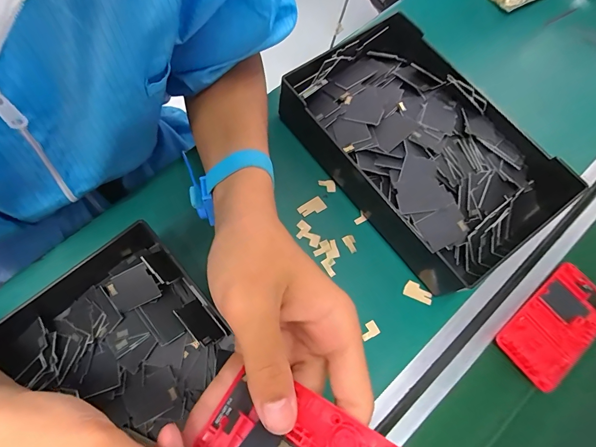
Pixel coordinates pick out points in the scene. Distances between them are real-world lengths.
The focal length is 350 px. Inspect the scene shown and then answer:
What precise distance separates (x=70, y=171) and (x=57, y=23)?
105 millimetres

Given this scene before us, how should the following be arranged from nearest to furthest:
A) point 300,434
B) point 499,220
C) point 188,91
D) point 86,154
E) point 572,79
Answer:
point 300,434 < point 86,154 < point 188,91 < point 499,220 < point 572,79

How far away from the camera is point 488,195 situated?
1.117 feet

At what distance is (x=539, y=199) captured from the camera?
38.2cm

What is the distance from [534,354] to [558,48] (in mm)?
556

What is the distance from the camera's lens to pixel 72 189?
0.264 m

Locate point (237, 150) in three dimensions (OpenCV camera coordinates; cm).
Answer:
(-4.7, -5.4, 25.8)

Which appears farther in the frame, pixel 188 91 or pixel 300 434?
pixel 188 91

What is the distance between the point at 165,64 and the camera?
24.8 centimetres

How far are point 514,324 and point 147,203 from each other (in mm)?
376

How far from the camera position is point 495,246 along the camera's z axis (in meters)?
0.346

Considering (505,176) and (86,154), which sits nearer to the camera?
(86,154)

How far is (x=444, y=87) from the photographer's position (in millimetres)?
372

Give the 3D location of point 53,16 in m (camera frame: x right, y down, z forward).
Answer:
(-0.140, -0.118, 0.190)

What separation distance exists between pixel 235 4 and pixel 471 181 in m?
0.246

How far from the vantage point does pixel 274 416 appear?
16.2 centimetres

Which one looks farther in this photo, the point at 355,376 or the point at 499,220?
the point at 499,220

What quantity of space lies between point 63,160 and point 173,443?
0.216 metres

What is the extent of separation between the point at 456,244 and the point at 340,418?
0.661 feet

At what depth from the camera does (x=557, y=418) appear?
14.03 inches

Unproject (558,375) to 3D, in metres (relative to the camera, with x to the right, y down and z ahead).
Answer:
(0.231, 0.138, 0.330)

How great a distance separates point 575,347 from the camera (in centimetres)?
34.3

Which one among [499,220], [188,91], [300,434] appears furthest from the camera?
[499,220]
